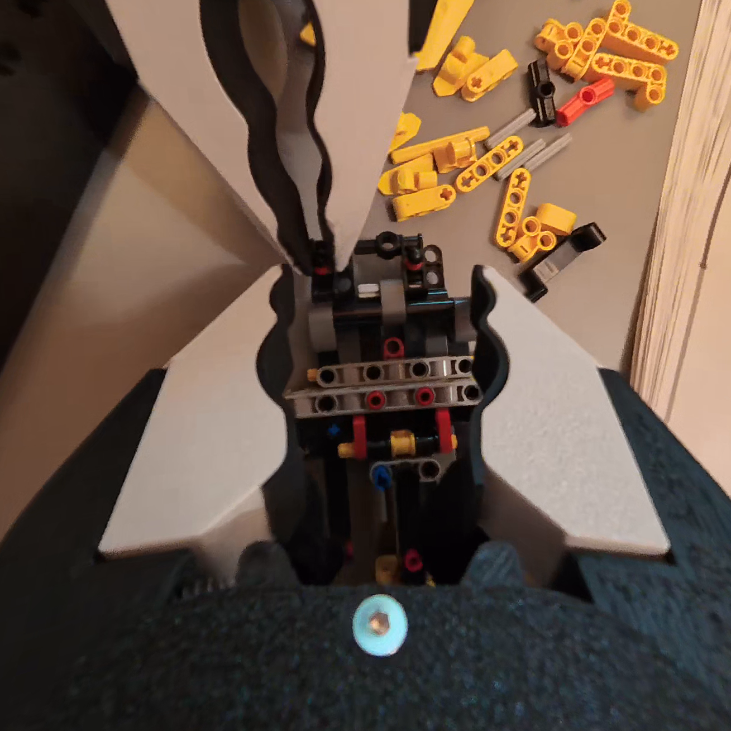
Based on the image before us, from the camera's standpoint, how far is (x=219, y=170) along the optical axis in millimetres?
110

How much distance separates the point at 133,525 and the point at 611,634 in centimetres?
6.2

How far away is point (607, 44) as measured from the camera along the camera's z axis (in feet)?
0.530

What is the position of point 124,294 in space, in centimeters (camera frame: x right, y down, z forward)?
(-8.7, -2.8, 16.6)

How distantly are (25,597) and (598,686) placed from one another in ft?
0.219

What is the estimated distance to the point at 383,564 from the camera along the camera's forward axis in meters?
0.167

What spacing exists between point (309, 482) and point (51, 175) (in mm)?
137

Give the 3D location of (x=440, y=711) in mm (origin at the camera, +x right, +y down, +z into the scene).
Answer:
(7, 33, 47)

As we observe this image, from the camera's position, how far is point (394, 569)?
16.4cm

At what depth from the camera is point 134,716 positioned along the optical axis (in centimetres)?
4.9

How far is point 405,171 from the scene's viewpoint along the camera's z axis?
16.0 centimetres

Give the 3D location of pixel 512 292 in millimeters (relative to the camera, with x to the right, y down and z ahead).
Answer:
(39, -20, 113)

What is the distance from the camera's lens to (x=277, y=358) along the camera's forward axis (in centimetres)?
10.4

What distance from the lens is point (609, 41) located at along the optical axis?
0.523ft

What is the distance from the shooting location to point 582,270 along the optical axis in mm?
174

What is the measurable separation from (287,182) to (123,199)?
7.8cm
